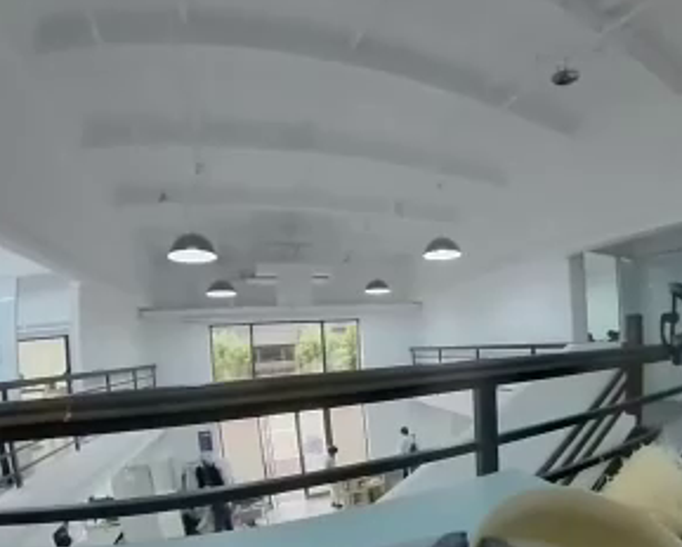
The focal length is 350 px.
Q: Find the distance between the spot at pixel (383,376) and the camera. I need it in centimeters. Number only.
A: 82.1
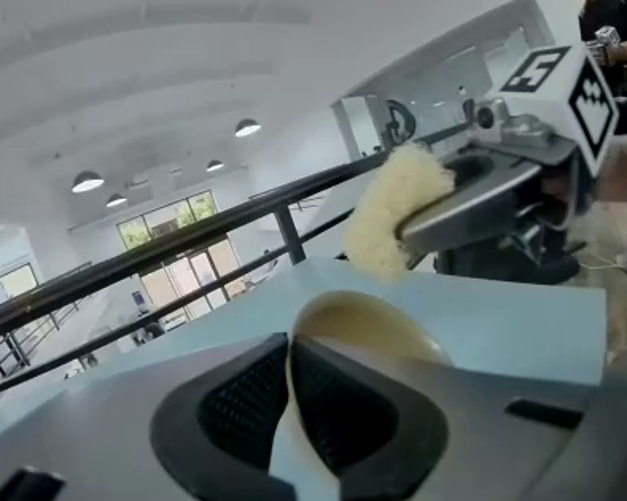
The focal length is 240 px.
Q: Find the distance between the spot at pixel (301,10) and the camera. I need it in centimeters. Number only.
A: 282.1
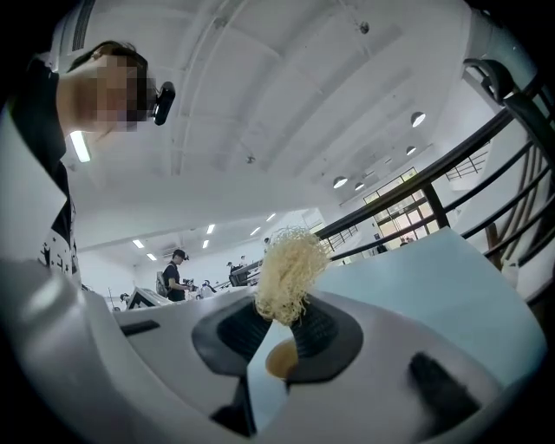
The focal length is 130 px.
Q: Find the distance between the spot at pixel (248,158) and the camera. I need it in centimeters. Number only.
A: 248.6
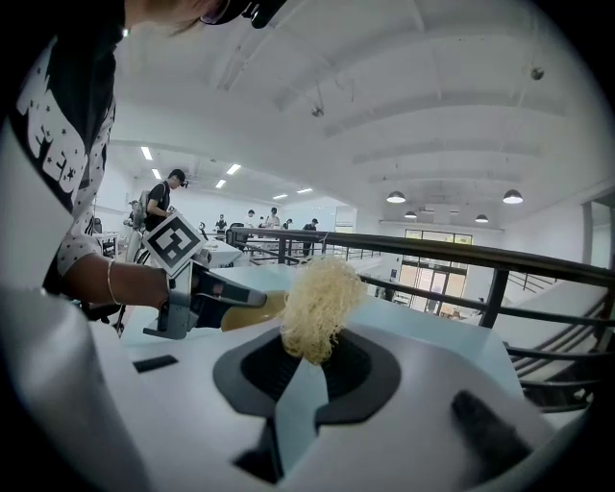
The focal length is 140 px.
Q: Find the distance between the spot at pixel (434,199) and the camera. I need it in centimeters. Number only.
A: 447.4
